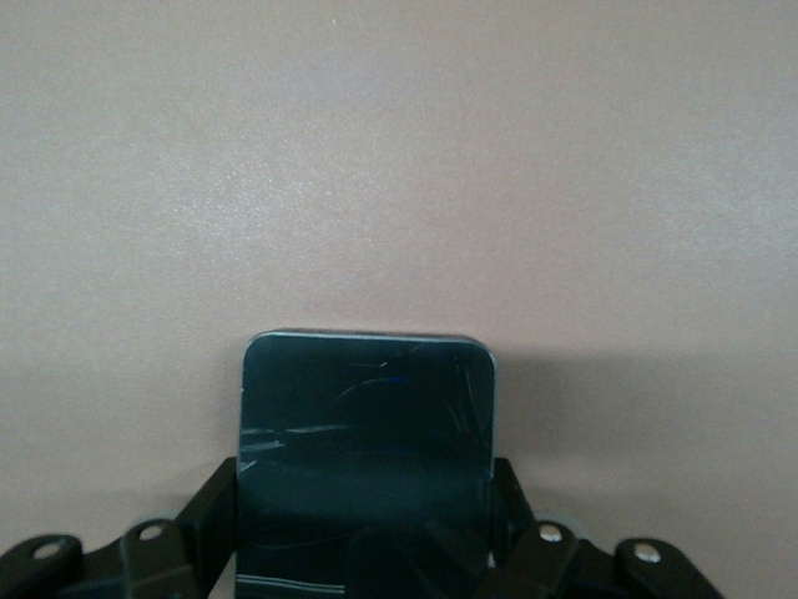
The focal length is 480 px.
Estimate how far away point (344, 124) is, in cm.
14.9
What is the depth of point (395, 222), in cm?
14.9
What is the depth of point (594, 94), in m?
0.151
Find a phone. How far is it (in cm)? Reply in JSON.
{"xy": [367, 443], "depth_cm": 13.2}
